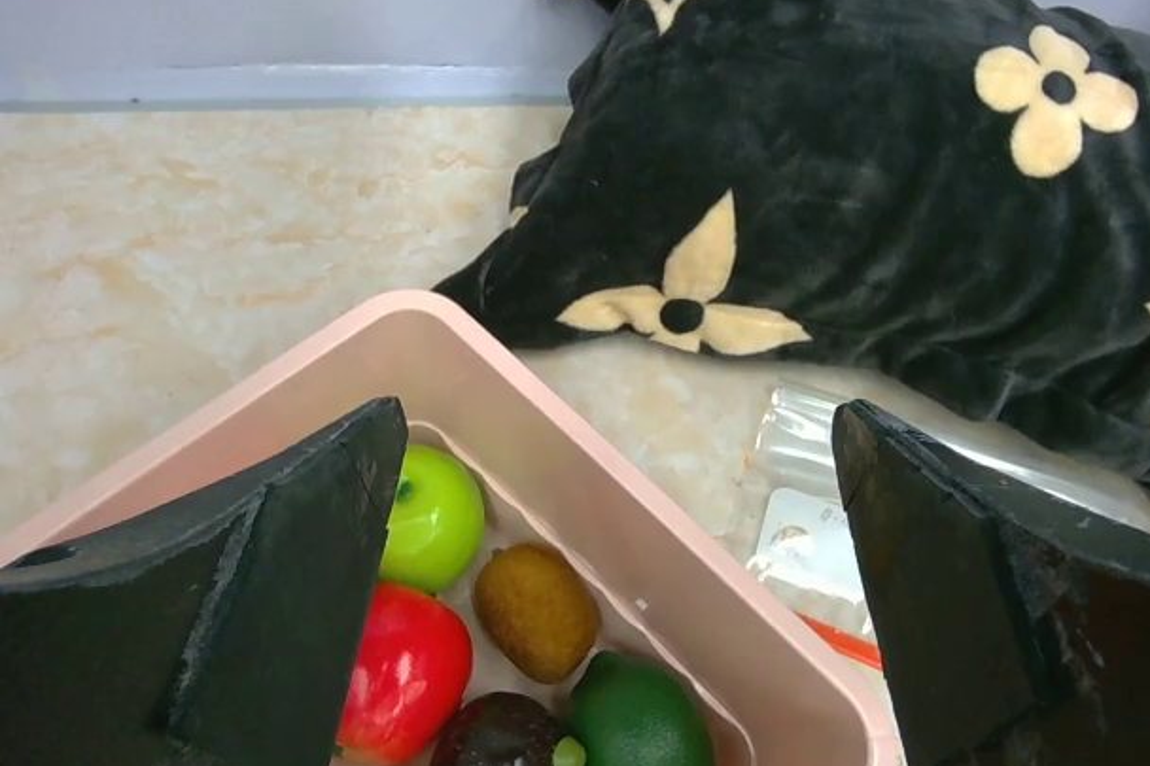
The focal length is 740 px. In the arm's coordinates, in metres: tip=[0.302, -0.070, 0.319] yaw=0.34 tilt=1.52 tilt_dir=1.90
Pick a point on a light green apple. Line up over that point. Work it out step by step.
Light green apple: at (435, 526)
Where the gripper would land: (533, 696)
Gap right in the image ~ -0.056 m
Gap up in the image ~ 0.066 m
Image right, in the arm's axes = (cos(yaw), sin(yaw)) = (cos(0.34), sin(0.34)) = (0.943, 0.333)
Image up, in the arm's axes = (-sin(yaw), cos(yaw)) = (-0.333, 0.943)
Move = gap right * image right + gap up * image up = -0.056 * (0.943, 0.333) + 0.066 * (-0.333, 0.943) = (-0.075, 0.044) m
Target = tip + move = (0.302, -0.070) + (-0.075, 0.044) = (0.227, -0.026) m
Distance to move = sqrt((-0.075)**2 + 0.044**2) = 0.087 m
Lined up before moving (within 0.02 m)? 0.087 >= 0.02, so no
